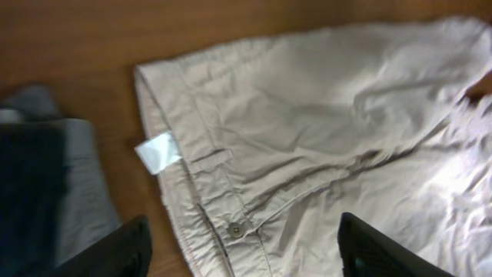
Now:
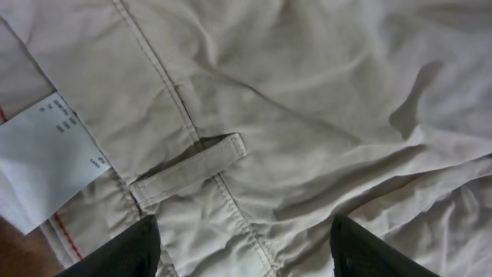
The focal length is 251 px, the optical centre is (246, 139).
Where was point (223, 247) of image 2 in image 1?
[220, 195]
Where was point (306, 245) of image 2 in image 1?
[257, 201]
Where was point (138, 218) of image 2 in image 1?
[188, 179]
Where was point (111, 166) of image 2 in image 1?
[182, 158]
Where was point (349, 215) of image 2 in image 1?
[277, 189]
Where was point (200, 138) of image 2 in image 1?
[215, 149]
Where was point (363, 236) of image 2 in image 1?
on the gripper
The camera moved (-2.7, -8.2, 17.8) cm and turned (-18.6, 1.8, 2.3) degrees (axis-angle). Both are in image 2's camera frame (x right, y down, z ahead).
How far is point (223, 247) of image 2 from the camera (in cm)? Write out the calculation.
In image 1: (220, 195)
Lens distortion: small
With the camera's turn undone = (220, 195) rotated by (18.6, -1.8, -2.3) degrees = (213, 114)
Shift in y = 114 - 247 = -133 px
Pixels from centre = 114 - 139 = -25 px
Depth = (focal length · move down - pixels from centre · move ahead) / shift = (251 · (-8.2) - (-25) · 17.8) / (-133) = (-2058.2 - (-445)) / (-133) = -1613.2 / (-133) = 12.1 cm
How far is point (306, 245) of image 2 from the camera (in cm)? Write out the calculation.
In image 1: (257, 201)
Lens distortion: small
With the camera's turn undone = (257, 201) rotated by (18.6, -1.8, -2.3) degrees = (250, 118)
Shift in y = 118 - 245 = -127 px
Pixels from centre = 118 - 139 = -21 px
Depth = (focal length · move down - pixels from centre · move ahead) / shift = (251 · (-8.2) - (-21) · 17.8) / (-127) = (-2058.2 - (-373.8)) / (-127) = -1684.4 / (-127) = 13.3 cm
